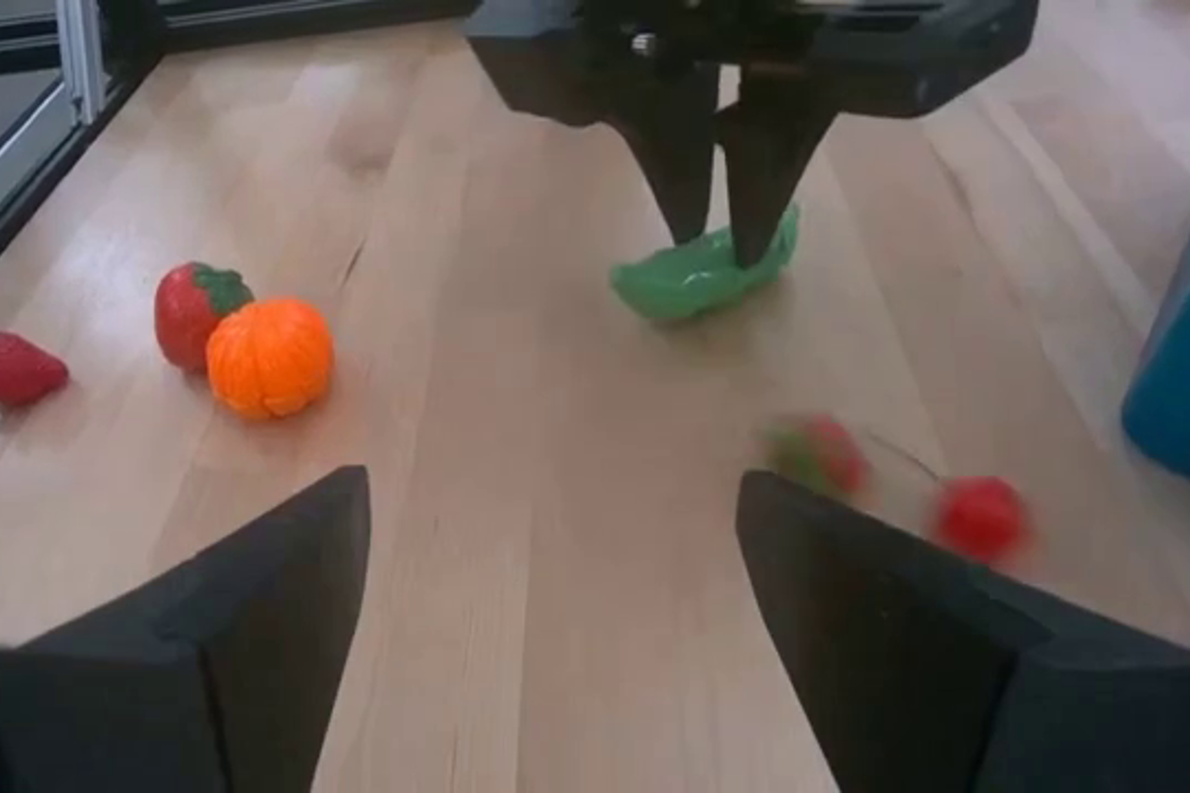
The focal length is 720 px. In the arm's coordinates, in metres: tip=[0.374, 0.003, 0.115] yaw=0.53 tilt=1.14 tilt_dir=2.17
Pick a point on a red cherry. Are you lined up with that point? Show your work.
Red cherry: pixel (983, 507)
Spot straight below the gripper: (602, 775)
Offset right in the image ≈ 0.123 m
Offset up in the image ≈ 0.064 m
Image right, in the arm's axes = (cos(yaw), sin(yaw)) = (cos(0.53), sin(0.53)) = (0.863, 0.506)
Image up, in the arm's axes = (-sin(yaw), cos(yaw)) = (-0.506, 0.863)
Move = offset right * image right + offset up * image up = 0.123 * (0.863, 0.506) + 0.064 * (-0.506, 0.863) = (0.074, 0.117) m
New position = tip + move = (0.374, 0.003) + (0.074, 0.117) = (0.448, 0.120) m
Distance to move = sqrt(0.074^2 + 0.117^2) = 0.138 m
Lined up (within 0.02 m)? 0.138 >= 0.02, so no
